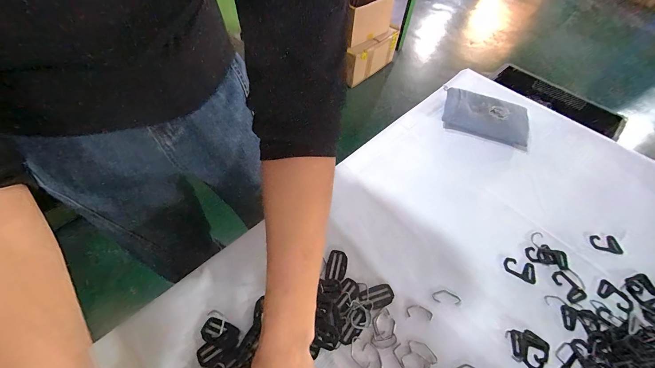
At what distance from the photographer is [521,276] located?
1.349 feet

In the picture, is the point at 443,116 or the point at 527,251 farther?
the point at 443,116

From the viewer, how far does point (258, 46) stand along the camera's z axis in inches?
19.68

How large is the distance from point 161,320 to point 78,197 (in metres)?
0.20

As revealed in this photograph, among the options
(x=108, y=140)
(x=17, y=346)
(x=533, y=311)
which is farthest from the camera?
(x=533, y=311)

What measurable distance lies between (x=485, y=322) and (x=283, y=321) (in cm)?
27.9

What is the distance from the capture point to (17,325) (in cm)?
20.6

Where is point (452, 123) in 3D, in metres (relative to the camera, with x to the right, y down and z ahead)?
(0.254, -0.124, 0.582)

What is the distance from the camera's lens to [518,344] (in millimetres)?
357

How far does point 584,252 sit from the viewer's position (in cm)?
43.6

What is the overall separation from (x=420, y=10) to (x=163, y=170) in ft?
8.82

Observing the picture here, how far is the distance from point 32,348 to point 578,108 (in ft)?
3.84

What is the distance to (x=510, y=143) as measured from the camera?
1.826 ft

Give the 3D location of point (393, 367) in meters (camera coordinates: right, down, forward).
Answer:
(0.077, 0.215, 0.336)

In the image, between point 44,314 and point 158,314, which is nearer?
point 44,314

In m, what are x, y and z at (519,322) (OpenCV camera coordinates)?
(0.251, 0.181, 0.374)

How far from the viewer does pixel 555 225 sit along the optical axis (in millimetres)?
479

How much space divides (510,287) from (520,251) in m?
0.07

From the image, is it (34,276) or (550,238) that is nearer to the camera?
(34,276)

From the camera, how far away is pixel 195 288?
1.240 ft

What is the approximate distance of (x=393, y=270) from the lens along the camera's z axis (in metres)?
0.40

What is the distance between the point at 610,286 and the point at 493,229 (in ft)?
0.54

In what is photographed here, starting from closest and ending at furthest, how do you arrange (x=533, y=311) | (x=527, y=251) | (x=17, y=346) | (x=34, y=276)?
(x=17, y=346), (x=34, y=276), (x=533, y=311), (x=527, y=251)
